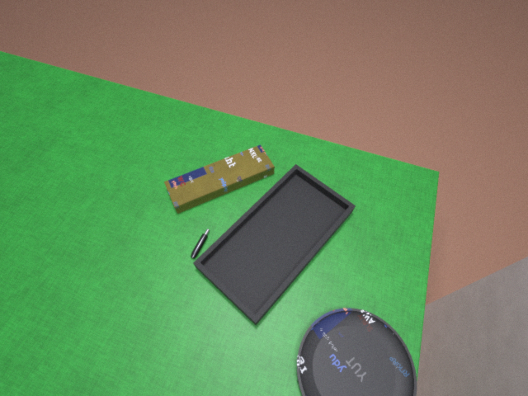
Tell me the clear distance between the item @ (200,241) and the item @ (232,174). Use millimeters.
49mm
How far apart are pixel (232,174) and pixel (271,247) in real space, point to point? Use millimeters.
140mm
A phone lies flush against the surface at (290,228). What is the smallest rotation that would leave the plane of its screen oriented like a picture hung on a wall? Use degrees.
90 deg
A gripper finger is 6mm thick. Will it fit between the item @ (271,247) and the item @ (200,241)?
Yes
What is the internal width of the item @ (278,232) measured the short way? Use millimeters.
107mm
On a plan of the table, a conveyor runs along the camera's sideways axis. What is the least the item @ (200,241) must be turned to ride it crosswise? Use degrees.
23 deg
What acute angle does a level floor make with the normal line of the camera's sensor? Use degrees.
60 deg
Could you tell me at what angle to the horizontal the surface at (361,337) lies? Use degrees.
0 deg
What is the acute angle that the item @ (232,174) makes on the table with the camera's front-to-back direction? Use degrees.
63 deg
